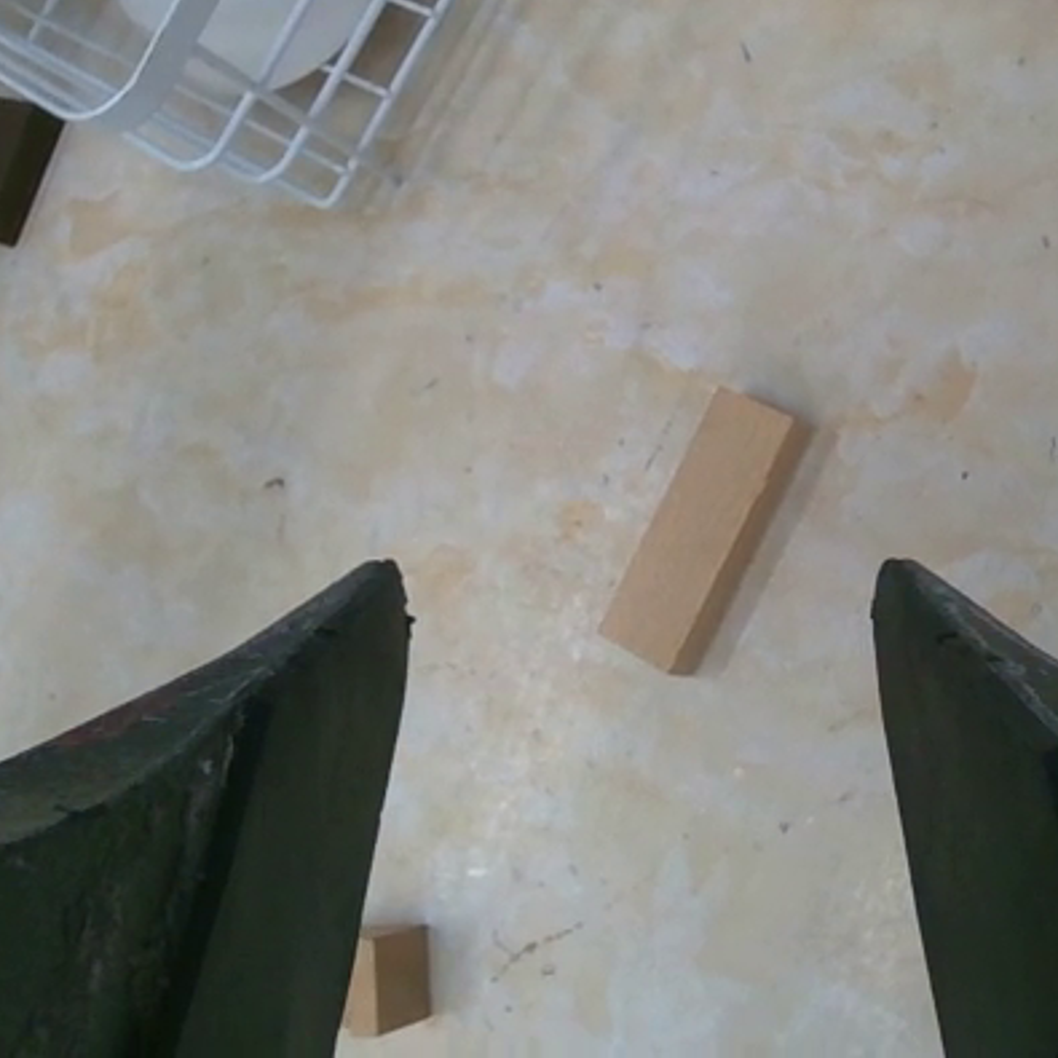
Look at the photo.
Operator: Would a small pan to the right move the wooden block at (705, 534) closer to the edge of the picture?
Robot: no
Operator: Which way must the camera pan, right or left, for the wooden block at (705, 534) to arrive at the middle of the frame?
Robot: right
